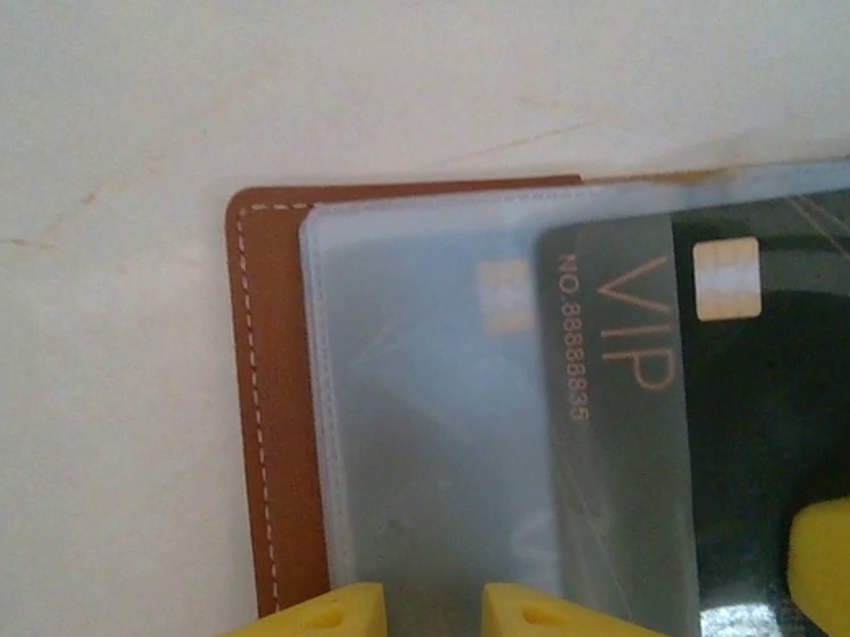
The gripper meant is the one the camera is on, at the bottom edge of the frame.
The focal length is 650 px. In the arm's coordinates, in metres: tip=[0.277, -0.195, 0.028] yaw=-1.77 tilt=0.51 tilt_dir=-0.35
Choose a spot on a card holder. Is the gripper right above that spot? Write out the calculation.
Card holder: at (267, 393)
Spot straight below the gripper: (428, 595)
Offset right in the image ≈ -0.026 m
Offset up in the image ≈ 0.033 m
Image right, in the arm's axes = (cos(yaw), sin(yaw)) = (cos(-1.77), sin(-1.77)) = (-0.198, -0.980)
Image up, in the arm's axes = (-sin(yaw), cos(yaw)) = (0.980, -0.198)
Move = offset right × image right + offset up × image up = -0.026 × (-0.198, -0.980) + 0.033 × (0.980, -0.198) = (0.037, 0.019) m
New position = tip + move = (0.277, -0.195) + (0.037, 0.019) = (0.314, -0.176) m
Distance to move = √(0.037² + 0.019²) = 0.042 m
Lined up (within 0.02 m)? 0.042 ≥ 0.02, so no
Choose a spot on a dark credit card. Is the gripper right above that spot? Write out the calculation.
Dark credit card: at (619, 410)
Spot straight below the gripper: (428, 595)
Offset right in the image ≈ 0.032 m
Offset up in the image ≈ 0.030 m
Image right, in the arm's axes = (cos(yaw), sin(yaw)) = (cos(-1.77), sin(-1.77)) = (-0.198, -0.980)
Image up, in the arm's axes = (-sin(yaw), cos(yaw)) = (0.980, -0.198)
Move = offset right × image right + offset up × image up = 0.032 × (-0.198, -0.980) + 0.030 × (0.980, -0.198) = (0.023, -0.037) m
New position = tip + move = (0.277, -0.195) + (0.023, -0.037) = (0.300, -0.232) m
Distance to move = √(0.023² + (-0.037)²) = 0.044 m
Lined up (within 0.02 m)? 0.044 ≥ 0.02, so no
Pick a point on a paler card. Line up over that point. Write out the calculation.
Paler card: at (505, 295)
Spot straight below the gripper: (428, 595)
Offset right in the image ≈ 0.013 m
Offset up in the image ≈ 0.048 m
Image right, in the arm's axes = (cos(yaw), sin(yaw)) = (cos(-1.77), sin(-1.77)) = (-0.198, -0.980)
Image up, in the arm's axes = (-sin(yaw), cos(yaw)) = (0.980, -0.198)
Move = offset right × image right + offset up × image up = 0.013 × (-0.198, -0.980) + 0.048 × (0.980, -0.198) = (0.044, -0.022) m
New position = tip + move = (0.277, -0.195) + (0.044, -0.022) = (0.321, -0.217) m
Distance to move = √(0.044² + (-0.022)²) = 0.049 m
Lined up already (within 0.02 m)? 0.049 ≥ 0.02, so no
